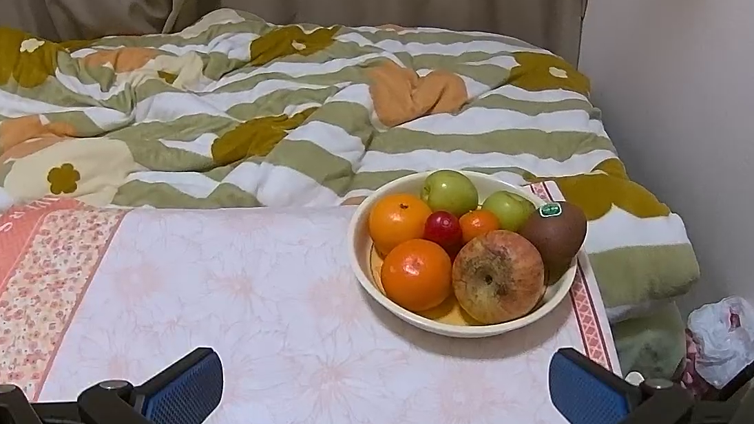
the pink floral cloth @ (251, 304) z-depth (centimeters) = 43.1
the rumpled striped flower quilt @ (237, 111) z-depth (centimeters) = 104.7
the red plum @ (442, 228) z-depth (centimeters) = 42.3
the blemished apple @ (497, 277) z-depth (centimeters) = 37.3
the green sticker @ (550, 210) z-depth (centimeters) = 41.6
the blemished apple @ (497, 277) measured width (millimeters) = 71
